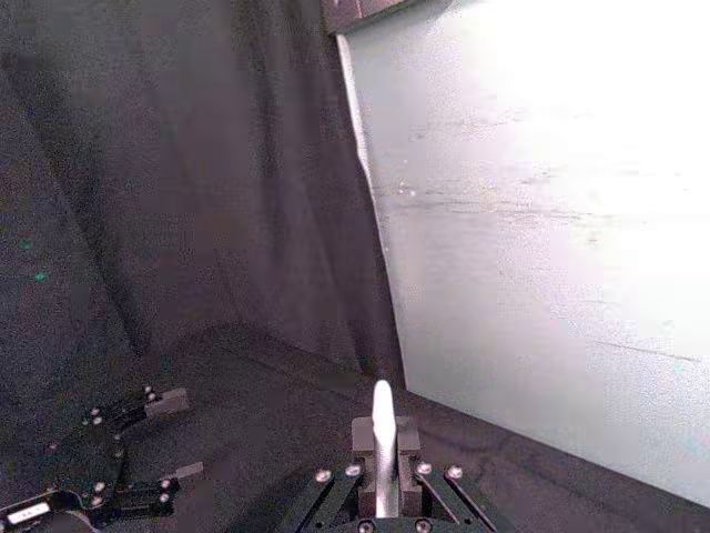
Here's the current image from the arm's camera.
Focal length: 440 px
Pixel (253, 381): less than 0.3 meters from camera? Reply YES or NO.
NO
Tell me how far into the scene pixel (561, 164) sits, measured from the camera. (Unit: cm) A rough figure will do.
60
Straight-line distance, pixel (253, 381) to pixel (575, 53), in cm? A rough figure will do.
61
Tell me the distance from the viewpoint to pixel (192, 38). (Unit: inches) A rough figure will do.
27
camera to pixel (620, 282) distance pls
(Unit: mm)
598
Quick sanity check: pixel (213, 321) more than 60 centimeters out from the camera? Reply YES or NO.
YES
